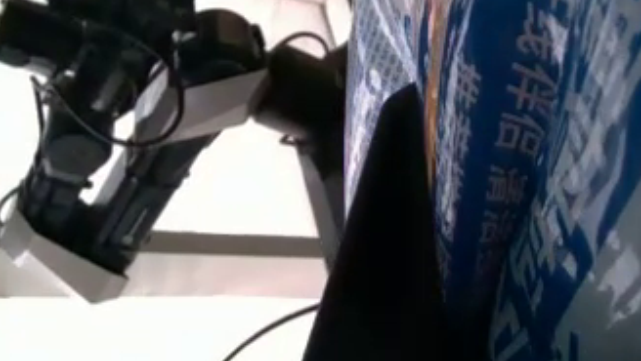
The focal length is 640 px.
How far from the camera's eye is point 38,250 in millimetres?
686

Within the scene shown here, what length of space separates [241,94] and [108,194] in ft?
0.647

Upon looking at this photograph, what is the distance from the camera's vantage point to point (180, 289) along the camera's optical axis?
2154 millimetres

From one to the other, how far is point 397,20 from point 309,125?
499mm

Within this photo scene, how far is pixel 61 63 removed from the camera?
0.546m

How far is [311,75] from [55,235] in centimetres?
31.7

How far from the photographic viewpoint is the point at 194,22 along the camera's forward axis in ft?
1.764

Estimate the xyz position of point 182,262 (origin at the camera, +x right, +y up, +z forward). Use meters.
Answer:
(-0.421, -0.253, 2.077)

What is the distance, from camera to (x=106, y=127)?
58.8 cm

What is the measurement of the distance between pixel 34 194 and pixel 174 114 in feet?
0.663

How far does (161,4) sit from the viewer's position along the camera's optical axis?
52.2 cm

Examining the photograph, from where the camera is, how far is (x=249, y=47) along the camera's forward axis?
565mm

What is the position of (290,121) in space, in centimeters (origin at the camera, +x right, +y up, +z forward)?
(-2.6, 5.5, 59.9)

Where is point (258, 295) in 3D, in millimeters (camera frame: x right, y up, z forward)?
(-194, -378, 2175)

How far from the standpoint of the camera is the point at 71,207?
0.676 metres

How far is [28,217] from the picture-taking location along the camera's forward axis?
677mm
